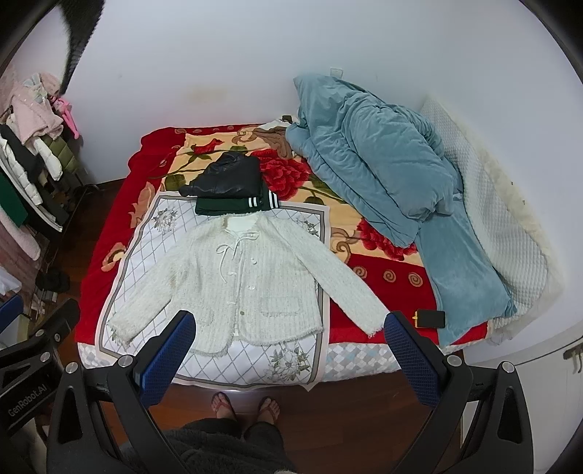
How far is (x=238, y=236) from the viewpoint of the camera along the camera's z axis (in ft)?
1.374

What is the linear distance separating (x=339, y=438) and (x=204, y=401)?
0.564 m

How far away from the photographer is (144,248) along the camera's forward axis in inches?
15.66

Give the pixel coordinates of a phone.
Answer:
[431, 318]

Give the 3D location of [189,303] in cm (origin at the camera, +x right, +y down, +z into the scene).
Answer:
(-17.1, 8.8, 34.4)

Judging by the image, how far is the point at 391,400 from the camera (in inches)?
29.24

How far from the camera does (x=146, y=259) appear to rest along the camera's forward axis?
1.252ft

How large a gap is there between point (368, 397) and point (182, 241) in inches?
35.47

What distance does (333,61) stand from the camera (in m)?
0.544

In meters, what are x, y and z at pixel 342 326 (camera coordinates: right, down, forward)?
(0.083, 0.120, 0.338)

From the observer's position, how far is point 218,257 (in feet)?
1.289

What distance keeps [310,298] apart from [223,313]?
14.6cm

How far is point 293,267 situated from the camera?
1.297 feet

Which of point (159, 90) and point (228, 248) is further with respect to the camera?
point (159, 90)

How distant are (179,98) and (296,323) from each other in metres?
0.894

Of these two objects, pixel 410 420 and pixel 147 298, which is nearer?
pixel 147 298

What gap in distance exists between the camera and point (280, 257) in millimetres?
403

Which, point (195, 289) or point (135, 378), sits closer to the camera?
point (135, 378)
